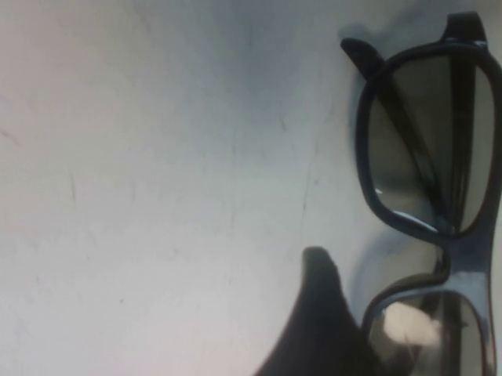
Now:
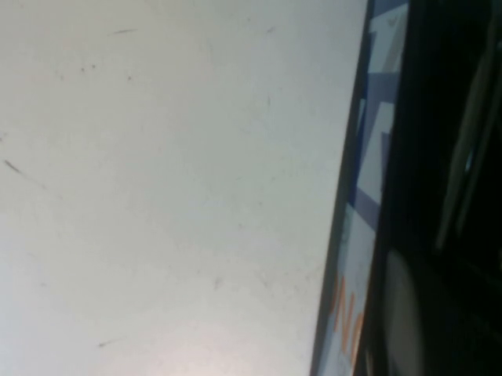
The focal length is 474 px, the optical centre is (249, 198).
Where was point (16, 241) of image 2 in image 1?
out of view
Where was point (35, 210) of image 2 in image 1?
out of view
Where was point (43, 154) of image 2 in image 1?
out of view
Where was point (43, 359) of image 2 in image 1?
out of view
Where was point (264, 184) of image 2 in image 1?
out of view
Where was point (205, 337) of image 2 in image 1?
out of view
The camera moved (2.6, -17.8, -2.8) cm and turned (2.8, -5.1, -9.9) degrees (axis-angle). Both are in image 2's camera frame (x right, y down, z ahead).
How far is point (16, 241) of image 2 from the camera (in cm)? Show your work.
In image 1: out of view, so can't triangulate
Depth by eye ≈ 15.7 cm
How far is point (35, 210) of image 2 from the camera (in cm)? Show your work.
In image 1: out of view, so can't triangulate
Depth by eye ≈ 15.4 cm
